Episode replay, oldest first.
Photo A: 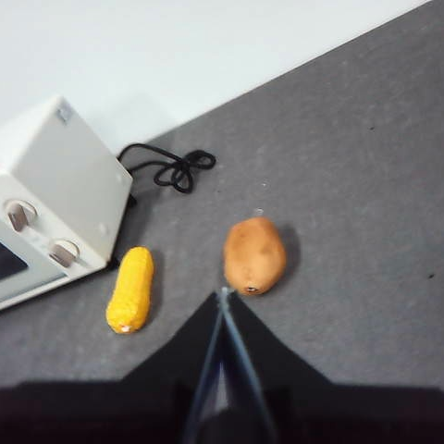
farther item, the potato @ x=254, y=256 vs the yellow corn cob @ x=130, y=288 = yellow corn cob
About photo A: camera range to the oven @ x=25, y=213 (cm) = 49.8
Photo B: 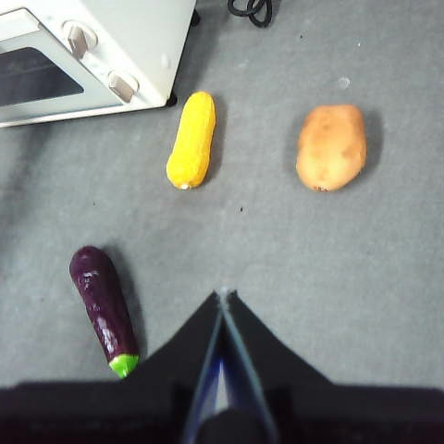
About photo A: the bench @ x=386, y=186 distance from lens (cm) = 45.4
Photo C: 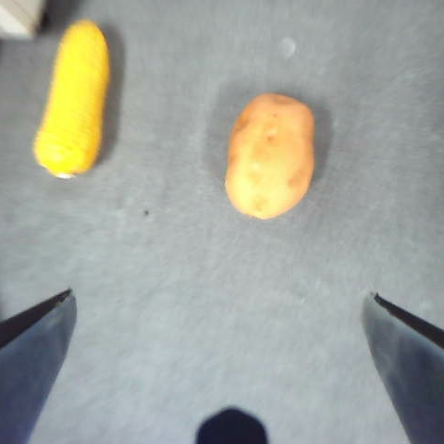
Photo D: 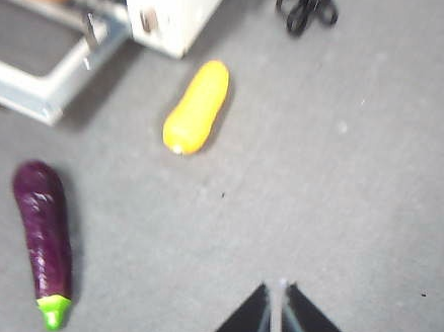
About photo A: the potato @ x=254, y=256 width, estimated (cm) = 6.4
